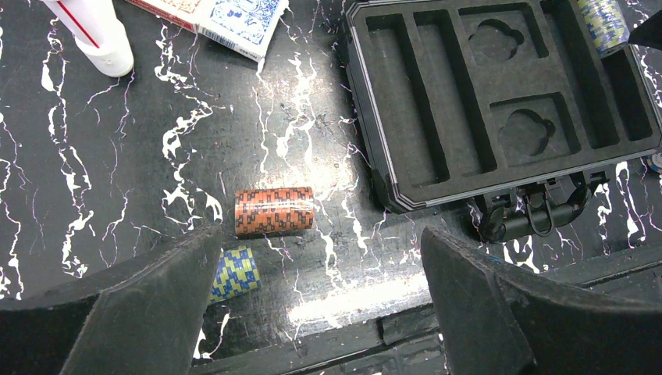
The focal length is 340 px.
I want to know how far the spot at (222,176) is from the camera. No need to be exact. Tell me briefly.

Close to 325mm.

Depth comparison between the spot at (637,177) and the spot at (546,224): which is farther? Tell me briefly.

I'd go with the spot at (637,177).

Is distance camera to the spot at (215,123) smaller than 160mm?

No.

Judging from the image, how far is the spot at (637,177) from the spot at (546,224)? No need to be exact. Tell me briefly.

I'd say 176mm.

how about the spot at (362,73), is it farther than 710mm from the camera

No.

Please tell me the depth of the spot at (277,183) as seen from the camera. No need to be exact. Tell me briefly.

The depth is 334mm.

How far from the camera would you say the spot at (395,154) is? No need to be exact. Tell me briefly.

Its depth is about 304mm.

